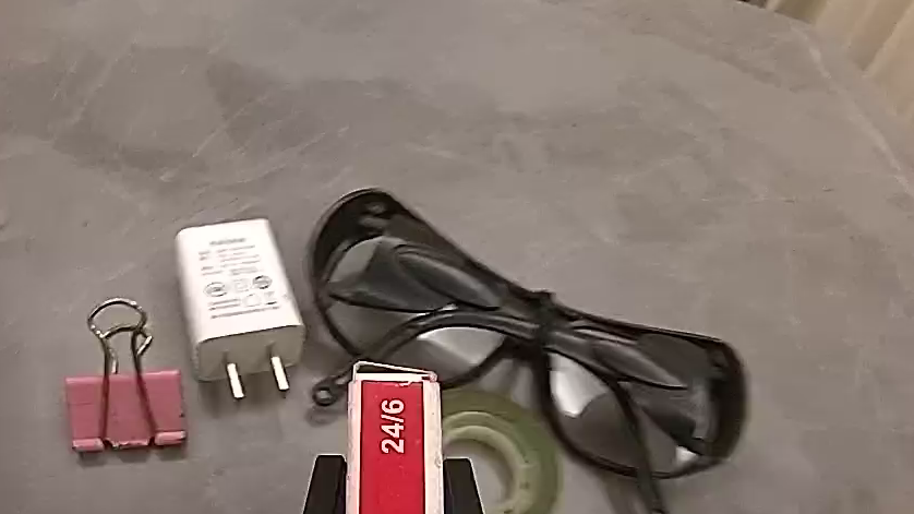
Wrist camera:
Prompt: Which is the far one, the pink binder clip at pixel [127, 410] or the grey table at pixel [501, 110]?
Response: The grey table, by depth.

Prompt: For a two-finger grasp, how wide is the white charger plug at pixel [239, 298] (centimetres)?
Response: roughly 3.1 cm

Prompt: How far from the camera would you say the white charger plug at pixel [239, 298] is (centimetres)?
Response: Somewhere near 18.4 cm.

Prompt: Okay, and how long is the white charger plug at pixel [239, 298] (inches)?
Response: It's 1.9 in long.

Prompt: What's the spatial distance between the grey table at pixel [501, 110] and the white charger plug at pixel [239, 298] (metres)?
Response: 0.177 m

